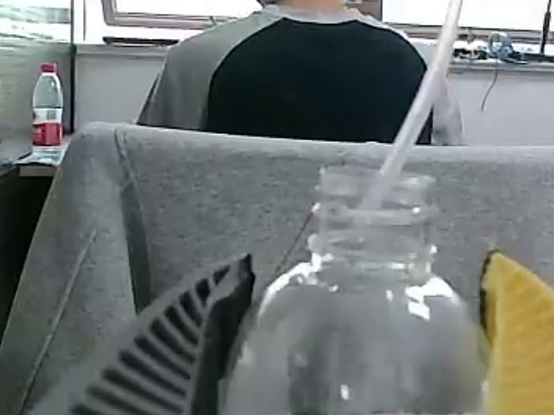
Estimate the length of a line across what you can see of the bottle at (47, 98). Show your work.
Actual size ≈ 17.3 cm
Edges: (47, 63), (47, 150)
Size in the image = 150 - 63 = 87 px
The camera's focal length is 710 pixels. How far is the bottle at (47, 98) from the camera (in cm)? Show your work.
Depth = focal length × actual size / size in the image = 710 × 17.3 / 87 = 141.2 cm
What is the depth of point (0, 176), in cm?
125.8
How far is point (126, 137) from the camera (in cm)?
49.8
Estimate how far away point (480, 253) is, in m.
0.513
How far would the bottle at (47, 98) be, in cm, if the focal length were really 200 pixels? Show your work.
Depth = focal length × actual size / size in the image = 200 × 17.3 / 87 = 39.8 cm
